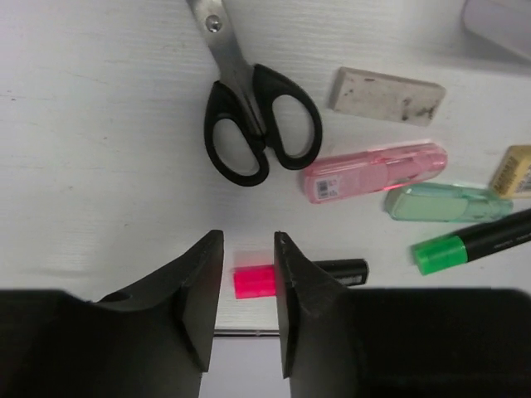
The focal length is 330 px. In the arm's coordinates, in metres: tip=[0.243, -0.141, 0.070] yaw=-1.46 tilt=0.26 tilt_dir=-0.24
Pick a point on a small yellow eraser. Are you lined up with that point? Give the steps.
Small yellow eraser: pixel (511, 182)
Where the gripper would land: (242, 176)
Gap right in the picture ≈ 0.166 m
Gap up in the picture ≈ -0.007 m
Picture right, in the arm's axes = (cos(yaw), sin(yaw)) = (cos(-1.46), sin(-1.46)) = (0.111, -0.994)
Picture up, in the arm's axes = (-sin(yaw), cos(yaw)) = (0.994, 0.111)
Move = gap right × picture right + gap up × picture up = 0.166 × (0.111, -0.994) + (-0.007) × (0.994, 0.111) = (0.011, -0.166) m
Target = tip + move = (0.243, -0.141) + (0.011, -0.166) = (0.254, -0.307) m
Length of the move = √(0.011² + (-0.166)²) = 0.166 m
Lined up (within 0.02 m)? 0.166 ≥ 0.02, so no
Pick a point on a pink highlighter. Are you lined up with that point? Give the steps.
Pink highlighter: pixel (340, 177)
Where the gripper would land: (242, 176)
Gap right in the picture ≈ 0.056 m
Gap up in the picture ≈ 0.000 m
Picture right, in the arm's axes = (cos(yaw), sin(yaw)) = (cos(-1.46), sin(-1.46)) = (0.111, -0.994)
Picture up, in the arm's axes = (-sin(yaw), cos(yaw)) = (0.994, 0.111)
Move = gap right × picture right + gap up × picture up = 0.056 × (0.111, -0.994) + 0.000 × (0.994, 0.111) = (0.006, -0.056) m
Target = tip + move = (0.243, -0.141) + (0.006, -0.056) = (0.249, -0.197) m
Length of the move = √(0.006² + (-0.056)²) = 0.056 m
Lined up (within 0.02 m)? 0.056 ≥ 0.02, so no
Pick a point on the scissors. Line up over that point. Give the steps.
Scissors: pixel (244, 94)
Where the gripper would land: (242, 176)
Gap right in the picture ≈ 0.002 m
Gap up in the picture ≈ 0.048 m
Picture right, in the arm's axes = (cos(yaw), sin(yaw)) = (cos(-1.46), sin(-1.46)) = (0.111, -0.994)
Picture up, in the arm's axes = (-sin(yaw), cos(yaw)) = (0.994, 0.111)
Move = gap right × picture right + gap up × picture up = 0.002 × (0.111, -0.994) + 0.048 × (0.994, 0.111) = (0.048, 0.003) m
Target = tip + move = (0.243, -0.141) + (0.048, 0.003) = (0.291, -0.138) m
Length of the move = √(0.048² + 0.003²) = 0.048 m
Lined up before moving (within 0.02 m)? 0.048 ≥ 0.02, so no
